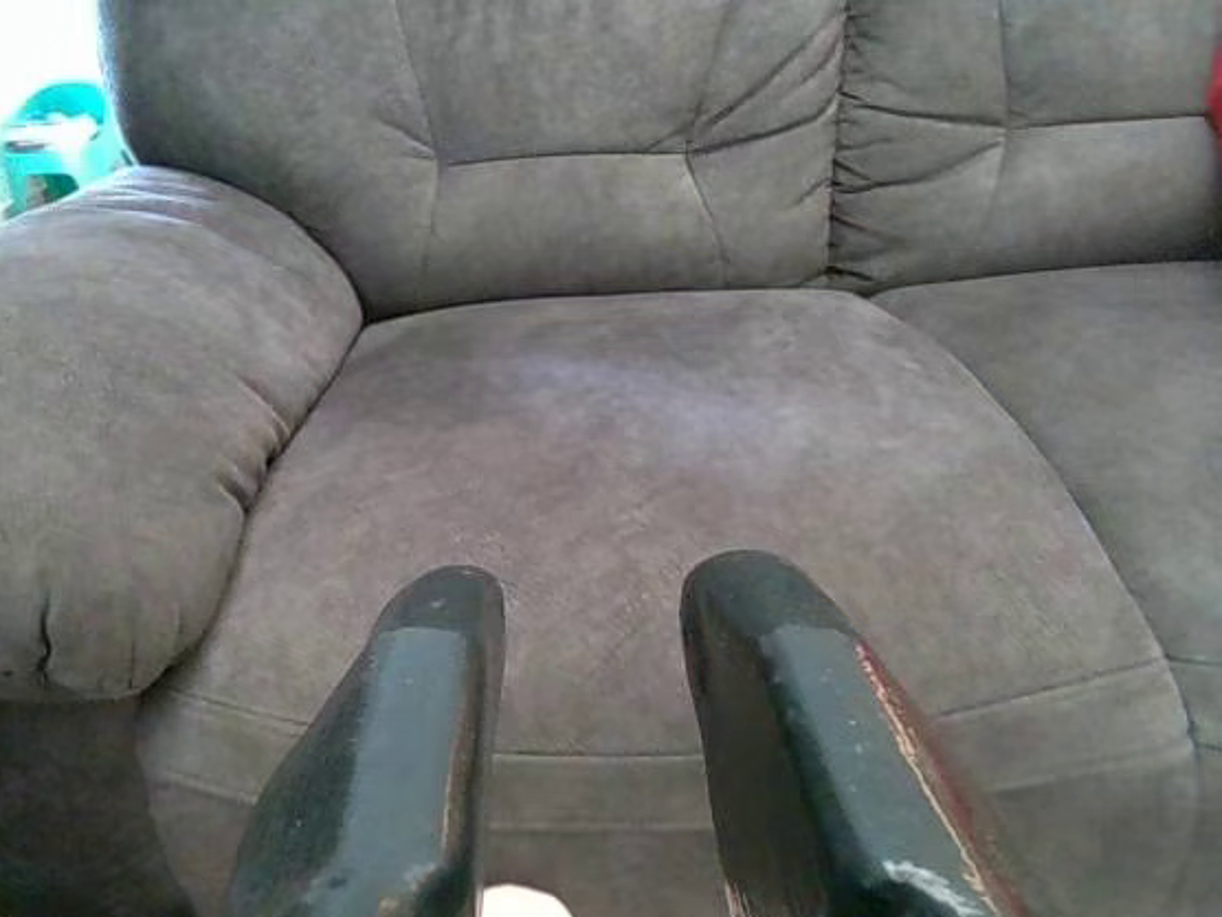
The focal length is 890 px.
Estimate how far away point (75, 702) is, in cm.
39.8
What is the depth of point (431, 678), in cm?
7.0
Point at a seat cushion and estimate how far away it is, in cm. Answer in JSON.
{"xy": [574, 449], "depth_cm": 51.2}
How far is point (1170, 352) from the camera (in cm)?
59.1
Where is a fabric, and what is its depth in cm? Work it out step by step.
Position in the image: (471, 152)
Endpoints: (146, 158), (829, 158)
Apparent size = 829 − 146 = 683 px
Actual size ≈ 62.0 cm
Distance from the camera = focal length × actual size ÷ apparent size = 890 × 62.0 ÷ 683 = 80.8 cm
